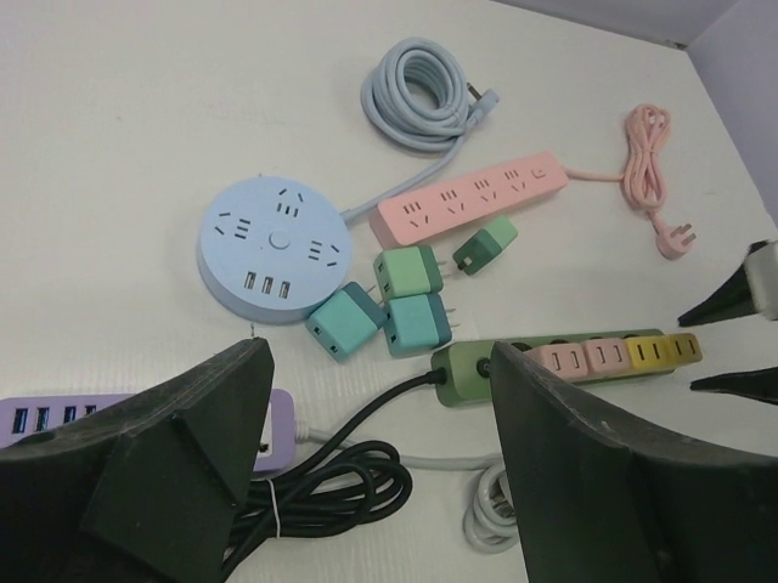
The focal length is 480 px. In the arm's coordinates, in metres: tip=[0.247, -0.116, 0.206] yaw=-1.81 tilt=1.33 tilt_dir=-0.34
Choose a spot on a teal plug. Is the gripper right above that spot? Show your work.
Teal plug: pixel (490, 242)
Spot straight below the gripper: (282, 425)
Gap right in the image ≈ 0.154 m
Gap up in the image ≈ 0.160 m
Image right, in the arm's axes = (cos(yaw), sin(yaw)) = (cos(-1.81), sin(-1.81)) = (-0.237, -0.972)
Image up, in the arm's axes = (-sin(yaw), cos(yaw)) = (0.972, -0.237)
Move = gap right × image right + gap up × image up = 0.154 × (-0.237, -0.972) + 0.160 × (0.972, -0.237) = (0.119, -0.188) m
Target = tip + move = (0.247, -0.116) + (0.119, -0.188) = (0.366, -0.304) m
Length of the move = √(0.119² + (-0.188)²) = 0.222 m
Lined up (within 0.02 m)? 0.222 ≥ 0.02, so no
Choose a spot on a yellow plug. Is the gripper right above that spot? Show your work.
Yellow plug: pixel (649, 352)
Spot straight below the gripper: (282, 425)
Gap right in the image ≈ 0.274 m
Gap up in the image ≈ 0.070 m
Image right, in the arm's axes = (cos(yaw), sin(yaw)) = (cos(-1.81), sin(-1.81)) = (-0.237, -0.972)
Image up, in the arm's axes = (-sin(yaw), cos(yaw)) = (0.972, -0.237)
Move = gap right × image right + gap up × image up = 0.274 × (-0.237, -0.972) + 0.070 × (0.972, -0.237) = (0.003, -0.283) m
Target = tip + move = (0.247, -0.116) + (0.003, -0.283) = (0.250, -0.399) m
Length of the move = √(0.003² + (-0.283)²) = 0.283 m
Lined up (within 0.02 m)? 0.283 ≥ 0.02, so no
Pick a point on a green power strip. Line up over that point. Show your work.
Green power strip: pixel (463, 361)
Spot straight below the gripper: (282, 425)
Gap right in the image ≈ 0.131 m
Gap up in the image ≈ 0.058 m
Image right, in the arm's axes = (cos(yaw), sin(yaw)) = (cos(-1.81), sin(-1.81)) = (-0.237, -0.972)
Image up, in the arm's axes = (-sin(yaw), cos(yaw)) = (0.972, -0.237)
Move = gap right × image right + gap up × image up = 0.131 × (-0.237, -0.972) + 0.058 × (0.972, -0.237) = (0.025, -0.141) m
Target = tip + move = (0.247, -0.116) + (0.025, -0.141) = (0.272, -0.257) m
Length of the move = √(0.025² + (-0.141)²) = 0.143 m
Already lined up (within 0.02 m)? 0.143 ≥ 0.02, so no
